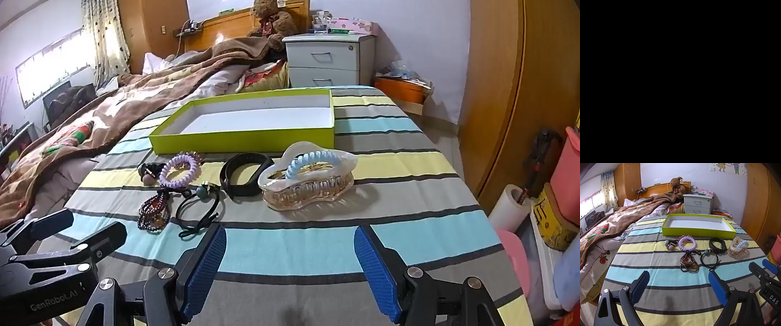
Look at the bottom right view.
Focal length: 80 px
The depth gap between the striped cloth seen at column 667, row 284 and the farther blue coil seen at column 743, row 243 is 2.9 cm.
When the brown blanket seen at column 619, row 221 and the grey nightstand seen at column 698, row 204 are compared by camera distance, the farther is the grey nightstand.
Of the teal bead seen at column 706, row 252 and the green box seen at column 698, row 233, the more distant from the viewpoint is the green box.
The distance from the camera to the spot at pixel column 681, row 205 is 108.4 cm.
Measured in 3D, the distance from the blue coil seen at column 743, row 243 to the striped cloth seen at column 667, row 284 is 22.2 cm.
